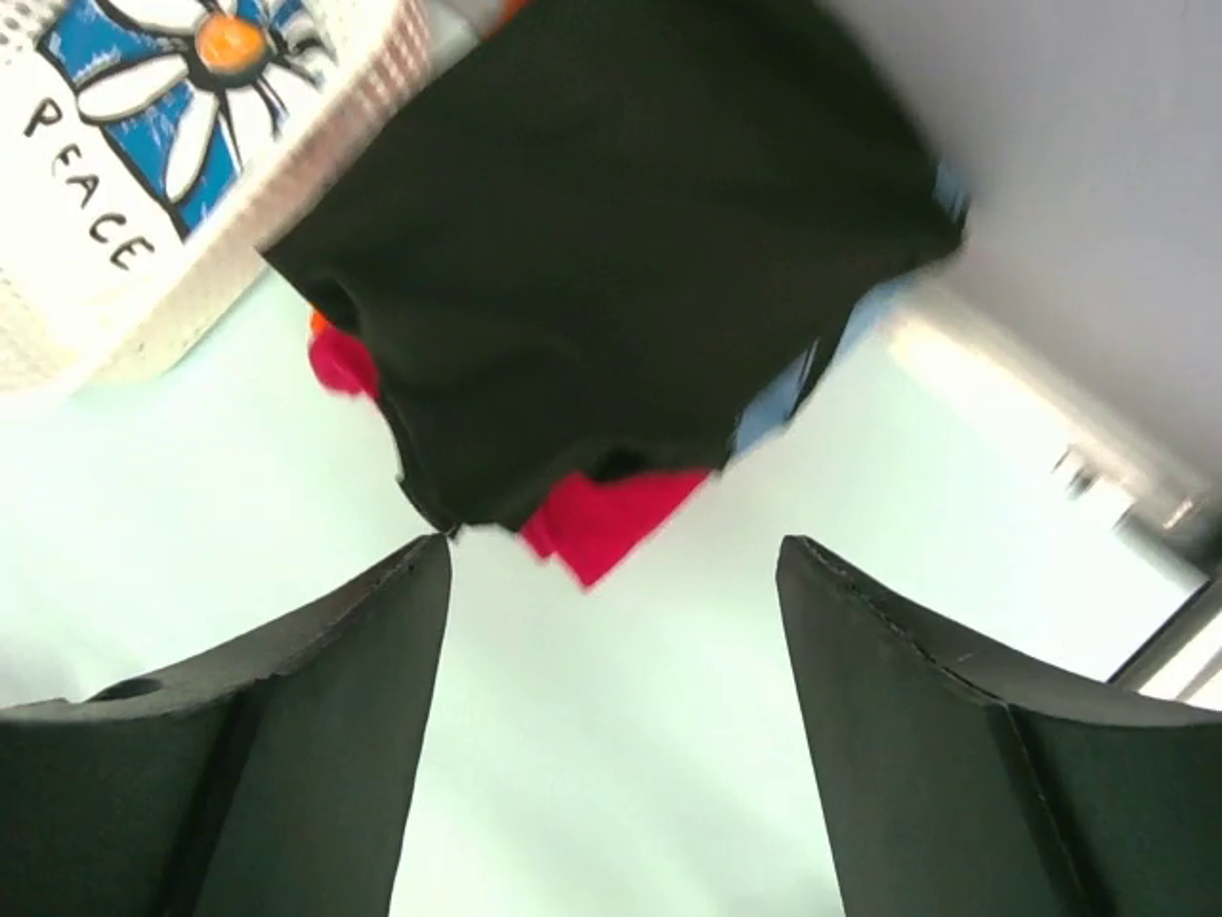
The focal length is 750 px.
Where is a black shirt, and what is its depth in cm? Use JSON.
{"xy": [611, 249], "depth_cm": 26.4}
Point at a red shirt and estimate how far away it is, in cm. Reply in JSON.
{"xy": [615, 526], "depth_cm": 35.7}
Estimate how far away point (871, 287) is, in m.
0.291
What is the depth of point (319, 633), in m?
0.094
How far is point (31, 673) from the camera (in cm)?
48.6
